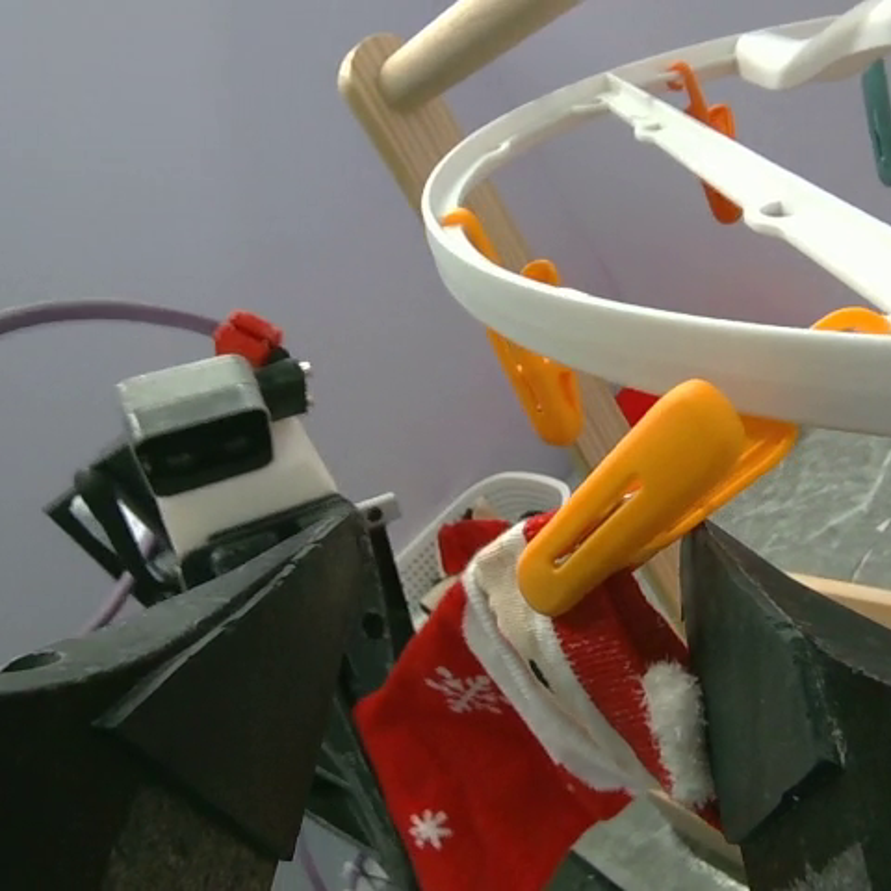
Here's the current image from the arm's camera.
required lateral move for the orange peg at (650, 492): Right.
